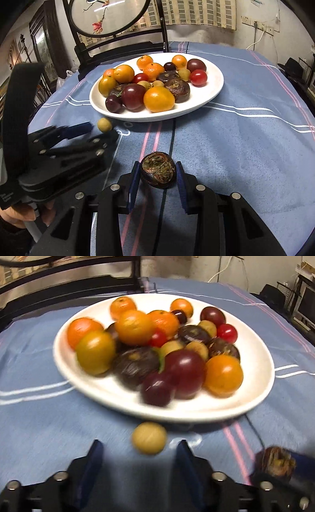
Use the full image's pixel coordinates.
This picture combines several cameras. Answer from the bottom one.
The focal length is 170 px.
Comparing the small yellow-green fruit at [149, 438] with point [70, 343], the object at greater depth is point [70, 343].
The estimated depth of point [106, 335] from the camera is fourteen centimetres.
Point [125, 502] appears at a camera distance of nine centimetres.
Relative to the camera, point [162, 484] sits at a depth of ten centimetres.
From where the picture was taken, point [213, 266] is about eighty-eight centimetres away.
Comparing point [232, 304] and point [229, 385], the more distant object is point [232, 304].
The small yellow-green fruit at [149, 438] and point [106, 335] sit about nine centimetres from each other.
